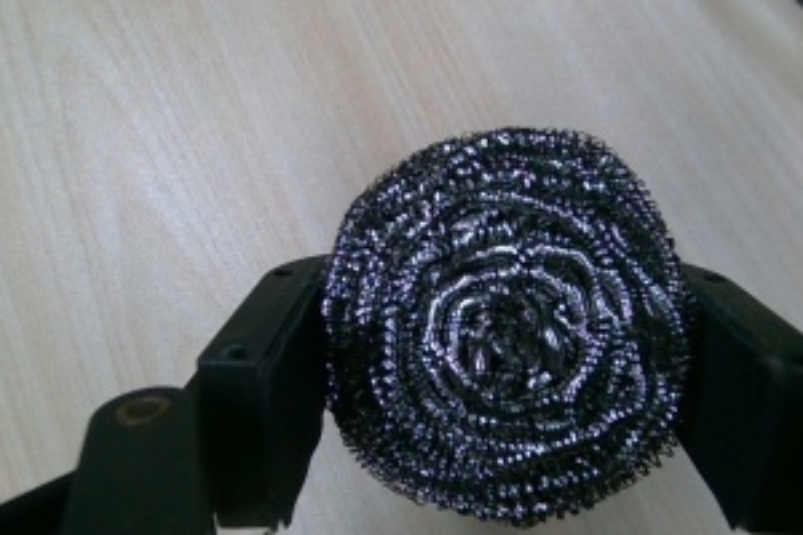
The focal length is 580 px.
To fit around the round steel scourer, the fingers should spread 4.5cm.
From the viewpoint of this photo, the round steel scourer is 6.9cm away.
